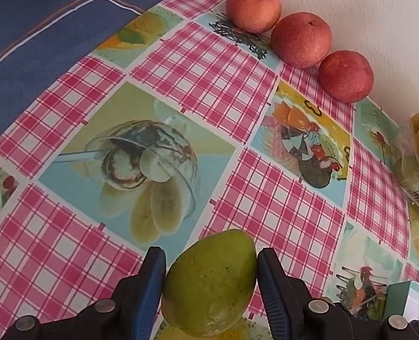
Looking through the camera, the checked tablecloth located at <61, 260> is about 14.9 centimetres away.
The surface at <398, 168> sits 30.7 centimetres from the camera.
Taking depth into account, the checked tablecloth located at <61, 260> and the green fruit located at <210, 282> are 10.6 centimetres apart.
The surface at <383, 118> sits 38.1 centimetres from the camera.
